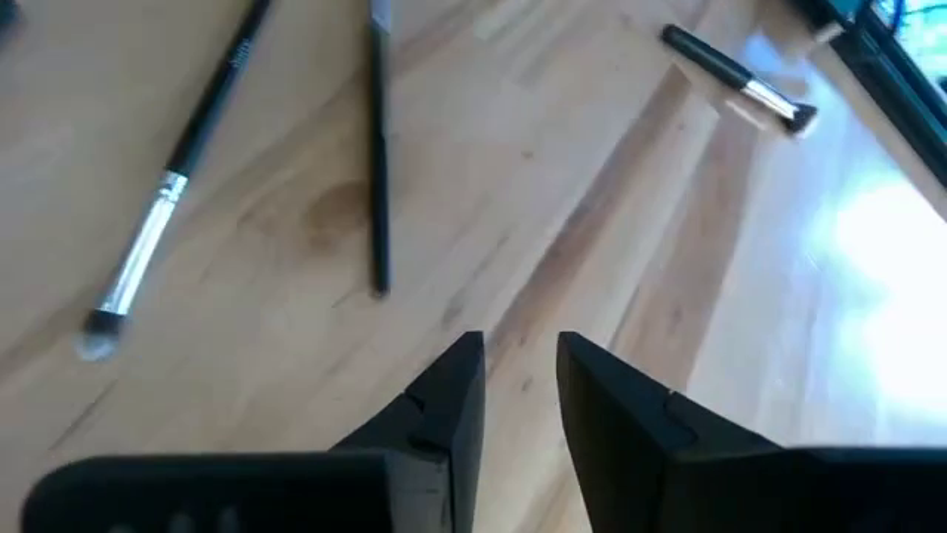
Suppose a hand passes sideways just in front of the lens, blocking the silver ferrule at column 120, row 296 later than the black handle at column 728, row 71. From which side, left or right, did it enter? right
With scissors working up from the picture's bottom, which of the silver ferrule or the black handle do they reach first? the silver ferrule
If a robot asked for the item further left, in the camera's view, chose wrongly, which did it take, the silver ferrule or the black handle? the black handle
